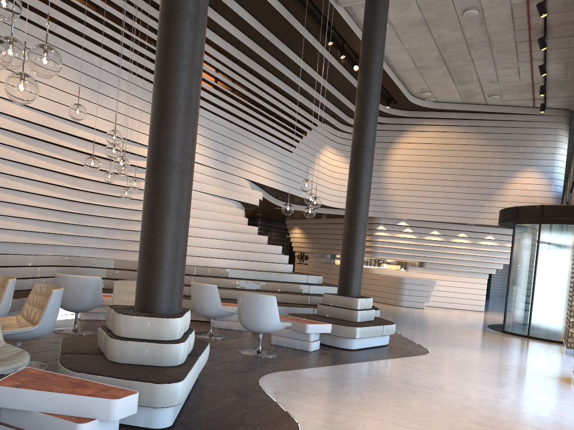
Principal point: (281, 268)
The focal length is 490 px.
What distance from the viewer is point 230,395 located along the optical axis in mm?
4322

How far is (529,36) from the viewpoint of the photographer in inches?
394

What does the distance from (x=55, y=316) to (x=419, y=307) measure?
12.4 metres

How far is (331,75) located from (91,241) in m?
7.22

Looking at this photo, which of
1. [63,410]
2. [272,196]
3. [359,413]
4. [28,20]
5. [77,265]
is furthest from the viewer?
[272,196]

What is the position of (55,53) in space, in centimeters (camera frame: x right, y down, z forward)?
(-116, -111, 255)

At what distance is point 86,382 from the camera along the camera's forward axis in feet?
10.0

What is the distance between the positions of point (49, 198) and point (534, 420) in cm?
685

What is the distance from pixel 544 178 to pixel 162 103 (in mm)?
13490

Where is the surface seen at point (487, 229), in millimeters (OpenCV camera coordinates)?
(6401, -1217, 15346)

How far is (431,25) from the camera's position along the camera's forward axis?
9962 mm

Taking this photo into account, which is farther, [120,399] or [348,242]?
[348,242]

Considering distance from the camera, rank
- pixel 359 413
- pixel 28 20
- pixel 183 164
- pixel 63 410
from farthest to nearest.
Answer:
pixel 28 20, pixel 359 413, pixel 183 164, pixel 63 410

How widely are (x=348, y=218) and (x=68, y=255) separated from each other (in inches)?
185

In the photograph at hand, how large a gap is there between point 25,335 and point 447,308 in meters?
14.3

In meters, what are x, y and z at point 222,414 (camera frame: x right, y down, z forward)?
(-0.45, 1.12, 3.79)

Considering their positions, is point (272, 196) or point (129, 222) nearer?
point (129, 222)

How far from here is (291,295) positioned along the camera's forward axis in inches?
358

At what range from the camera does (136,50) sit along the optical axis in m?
7.96

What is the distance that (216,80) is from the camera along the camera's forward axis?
996 centimetres

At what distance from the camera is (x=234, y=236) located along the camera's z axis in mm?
9771

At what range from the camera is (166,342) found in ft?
12.0
